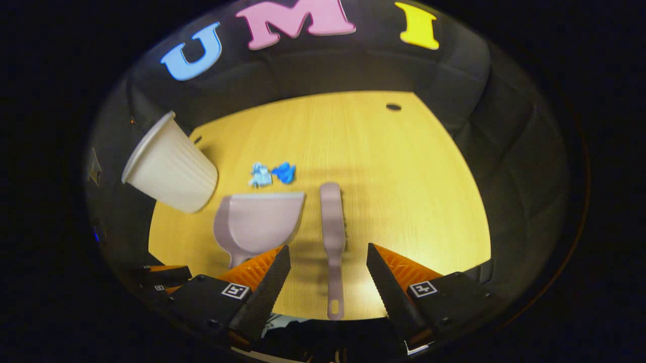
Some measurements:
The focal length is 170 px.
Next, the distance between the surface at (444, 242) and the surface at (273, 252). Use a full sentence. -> The real-world distance between the surface at (444, 242) and the surface at (273, 252) is approximately 11.3 in.
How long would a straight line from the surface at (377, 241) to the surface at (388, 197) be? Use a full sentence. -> The Euclidean distance from the surface at (377, 241) to the surface at (388, 197) measures 3.7 in.
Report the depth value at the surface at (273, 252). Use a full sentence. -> Measured from the camera, the surface at (273, 252) is 5.4 in away.
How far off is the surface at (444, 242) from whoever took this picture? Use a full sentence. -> Seen from the camera, the surface at (444, 242) lies at a depth of 9.0 in.
